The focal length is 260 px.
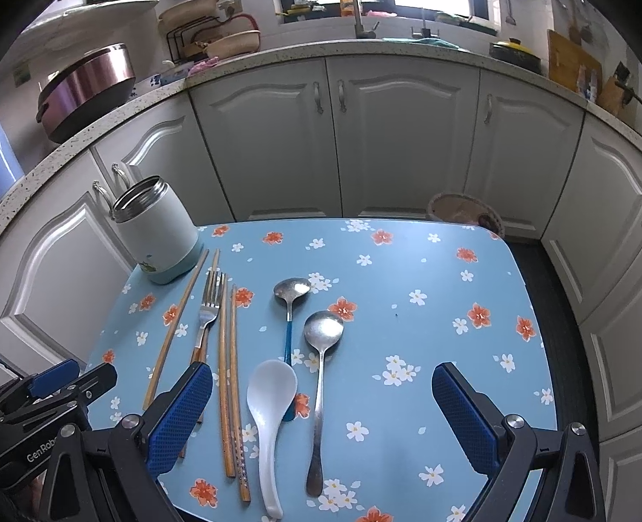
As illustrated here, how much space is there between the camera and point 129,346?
0.24 metres

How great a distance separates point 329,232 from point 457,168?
2.153 ft

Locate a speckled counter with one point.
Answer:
(401, 47)

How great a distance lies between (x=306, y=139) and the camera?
763mm

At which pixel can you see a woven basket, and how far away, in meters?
(465,209), 0.785 meters

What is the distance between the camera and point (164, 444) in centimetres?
5.6

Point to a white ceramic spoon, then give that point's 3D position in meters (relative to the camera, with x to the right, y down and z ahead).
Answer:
[269, 410], at (-0.042, 0.119, 0.184)

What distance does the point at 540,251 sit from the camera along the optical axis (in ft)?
2.81

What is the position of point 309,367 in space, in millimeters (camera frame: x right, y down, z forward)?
(-10, 91, 213)

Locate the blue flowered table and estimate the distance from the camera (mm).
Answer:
(443, 329), 222 mm

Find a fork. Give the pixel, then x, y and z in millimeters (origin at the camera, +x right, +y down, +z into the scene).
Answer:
(207, 312), at (-123, 53, 261)

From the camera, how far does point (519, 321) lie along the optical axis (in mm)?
215

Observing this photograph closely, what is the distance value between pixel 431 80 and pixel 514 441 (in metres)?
0.79

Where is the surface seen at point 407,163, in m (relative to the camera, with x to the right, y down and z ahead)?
(0.275, -0.318, 0.776)

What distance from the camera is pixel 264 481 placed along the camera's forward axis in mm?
136

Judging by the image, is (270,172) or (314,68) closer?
(314,68)

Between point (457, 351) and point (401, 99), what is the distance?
0.69 meters

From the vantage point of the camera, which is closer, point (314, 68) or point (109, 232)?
point (109, 232)

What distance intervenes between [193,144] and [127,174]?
30.5 cm

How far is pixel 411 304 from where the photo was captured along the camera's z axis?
0.807 feet

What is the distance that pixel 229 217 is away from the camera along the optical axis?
1.00m

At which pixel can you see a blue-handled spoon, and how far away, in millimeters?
(290,295), 257 millimeters
